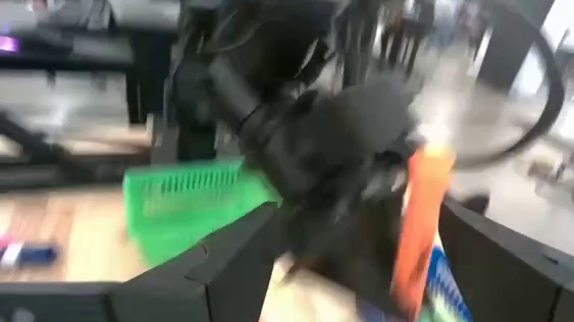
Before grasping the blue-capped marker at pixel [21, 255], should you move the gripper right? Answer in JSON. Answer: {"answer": false}
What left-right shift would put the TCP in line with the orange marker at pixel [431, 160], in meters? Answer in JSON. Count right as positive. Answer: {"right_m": 0.036}
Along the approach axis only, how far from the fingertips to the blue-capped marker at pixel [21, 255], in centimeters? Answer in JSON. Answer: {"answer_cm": 15.9}
